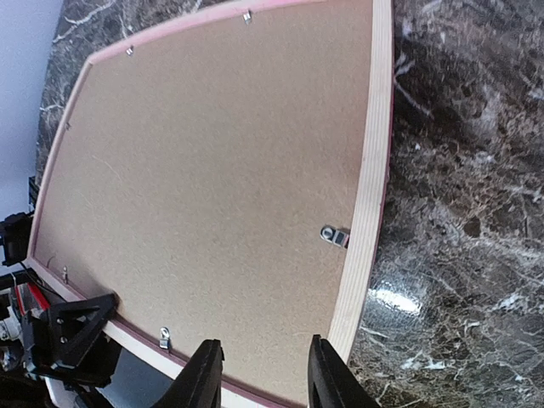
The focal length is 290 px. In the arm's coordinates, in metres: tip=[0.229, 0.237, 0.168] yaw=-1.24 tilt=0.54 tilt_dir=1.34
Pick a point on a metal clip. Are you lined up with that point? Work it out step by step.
Metal clip: pixel (337, 237)
Going straight down, the gripper lands at: (325, 276)
Offset right in the picture ≈ 0.003 m
Offset up in the picture ≈ 0.021 m
Picture right, in the arm's axes = (cos(yaw), sin(yaw)) = (cos(-1.24), sin(-1.24)) = (0.325, -0.946)
Picture up, in the arm's axes = (-sin(yaw), cos(yaw)) = (0.946, 0.325)
Move = offset right × picture right + offset up × picture up = 0.003 × (0.325, -0.946) + 0.021 × (0.946, 0.325) = (0.021, 0.004) m
New position = tip + move = (0.229, 0.237) + (0.021, 0.004) = (0.250, 0.241) m
Distance to move = √(0.021² + 0.004²) = 0.021 m
Lined up (within 0.02 m)? 0.021 ≥ 0.02, so no
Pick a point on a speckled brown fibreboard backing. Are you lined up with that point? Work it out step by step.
Speckled brown fibreboard backing: pixel (197, 183)
Going straight down, the gripper lands at: (325, 276)
Offset right in the picture ≈ -0.104 m
Offset up in the picture ≈ 0.047 m
Picture right, in the arm's axes = (cos(yaw), sin(yaw)) = (cos(-1.24), sin(-1.24)) = (0.325, -0.946)
Picture up, in the arm's axes = (-sin(yaw), cos(yaw)) = (0.946, 0.325)
Move = offset right × picture right + offset up × picture up = -0.104 × (0.325, -0.946) + 0.047 × (0.946, 0.325) = (0.011, 0.114) m
New position = tip + move = (0.229, 0.237) + (0.011, 0.114) = (0.240, 0.351) m
Distance to move = √(0.011² + 0.114²) = 0.115 m
Lined up (within 0.02 m)? 0.115 ≥ 0.02, so no
